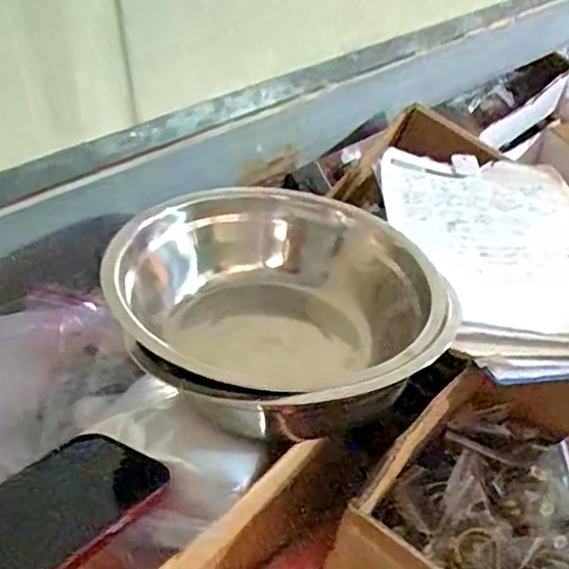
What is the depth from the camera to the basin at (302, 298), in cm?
49.9
